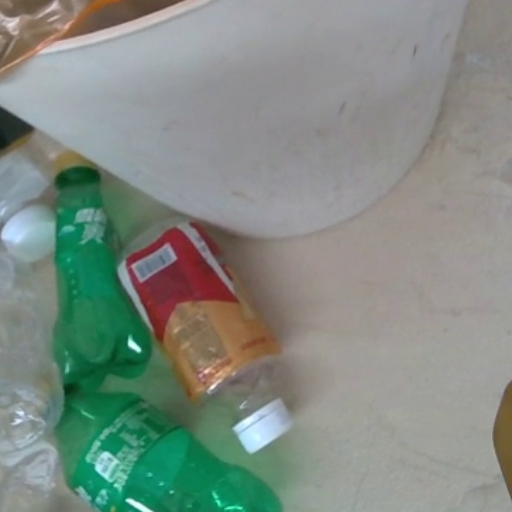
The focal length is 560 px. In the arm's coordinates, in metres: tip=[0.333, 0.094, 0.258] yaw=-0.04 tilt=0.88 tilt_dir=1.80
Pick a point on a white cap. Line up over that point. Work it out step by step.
White cap: at (261, 428)
Where the gripper would land: (355, 415)
Offset right in the image ≈ -0.044 m
Offset up in the image ≈ -0.007 m
Image right, in the arm's axes = (cos(yaw), sin(yaw)) = (cos(-0.04), sin(-0.04)) = (0.999, -0.040)
Image up, in the arm's axes = (-sin(yaw), cos(yaw)) = (0.040, 0.999)
Move = offset right × image right + offset up × image up = -0.044 × (0.999, -0.040) + (-0.007) × (0.040, 0.999) = (-0.044, -0.005) m
New position = tip + move = (0.333, 0.094) + (-0.044, -0.005) = (0.289, 0.089) m
Length of the move = √((-0.044)² + (-0.005)²) = 0.044 m
Lined up to begin with (within 0.02 m)? 0.044 ≥ 0.02, so no
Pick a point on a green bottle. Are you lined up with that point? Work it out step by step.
Green bottle: at (100, 336)
Where the gripper would land: (355, 415)
Offset right in the image ≈ -0.128 m
Offset up in the image ≈ 0.040 m
Image right, in the arm's axes = (cos(yaw), sin(yaw)) = (cos(-0.04), sin(-0.04)) = (0.999, -0.040)
Image up, in the arm's axes = (-sin(yaw), cos(yaw)) = (0.040, 0.999)
Move = offset right × image right + offset up × image up = -0.128 × (0.999, -0.040) + 0.040 × (0.040, 0.999) = (-0.126, 0.045) m
New position = tip + move = (0.333, 0.094) + (-0.126, 0.045) = (0.207, 0.139) m
Length of the move = √((-0.126)² + 0.045²) = 0.134 m
Lined up (within 0.02 m)? 0.134 ≥ 0.02, so no
